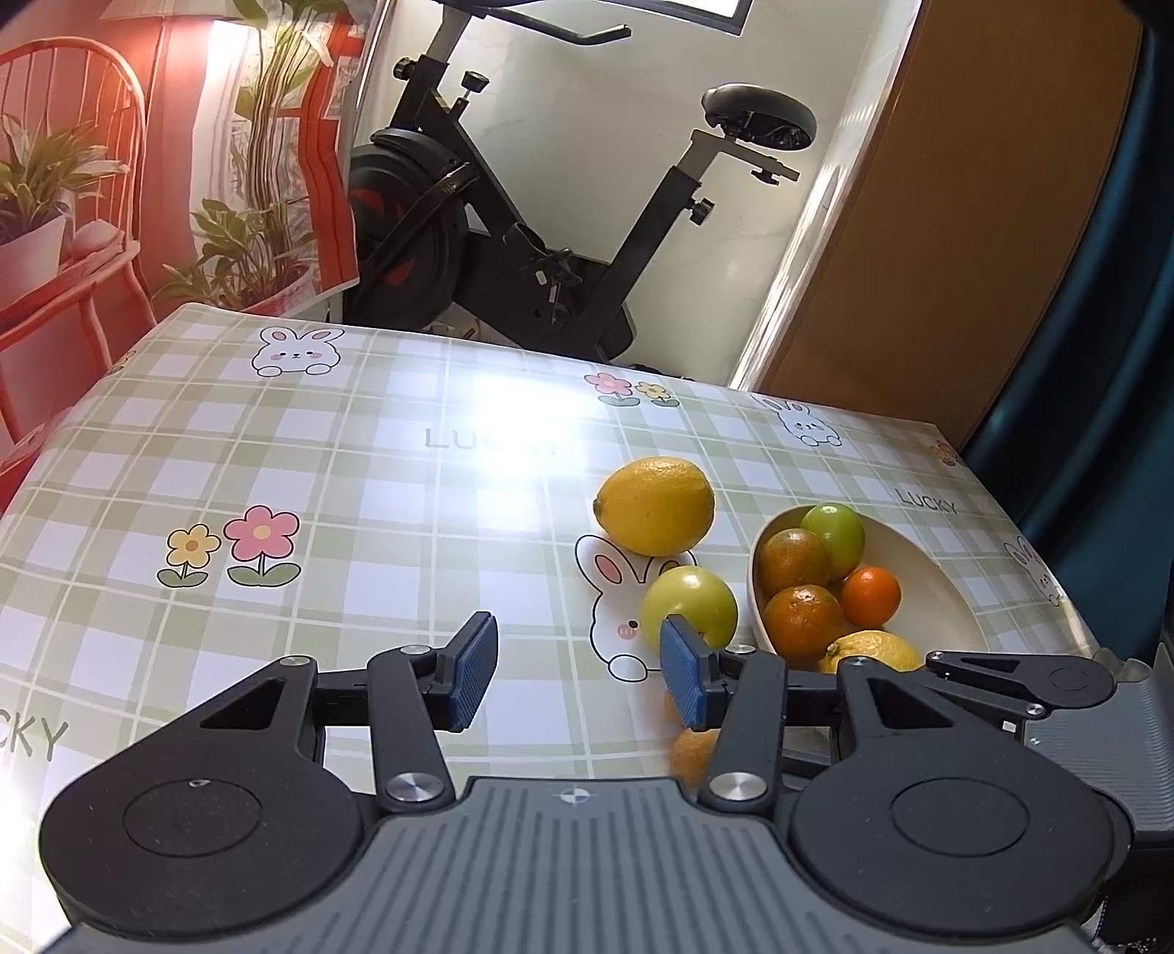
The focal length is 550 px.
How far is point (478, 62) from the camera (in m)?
1.00
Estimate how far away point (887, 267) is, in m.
0.55
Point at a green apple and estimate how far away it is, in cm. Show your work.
Pixel: (698, 594)
Edge pixels: (640, 608), (736, 606)
Apparent size = √((736 - 640)² + (608 - 606)²) = 96 px
Actual size ≈ 4.4 cm
Distance from the camera = focal length × actual size / apparent size = 550 × 4.4 / 96 = 25.2 cm
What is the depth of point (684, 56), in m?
0.89
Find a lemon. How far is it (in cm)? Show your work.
Pixel: (654, 505)
Edge pixels: (593, 506), (714, 506)
Apparent size = 714 - 593 = 121 px
Actual size ≈ 6.4 cm
Distance from the camera = focal length × actual size / apparent size = 550 × 6.4 / 121 = 29.1 cm
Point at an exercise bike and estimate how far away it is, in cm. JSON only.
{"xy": [413, 183], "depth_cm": 95.1}
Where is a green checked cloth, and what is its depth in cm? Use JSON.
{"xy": [323, 492], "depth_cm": 27.8}
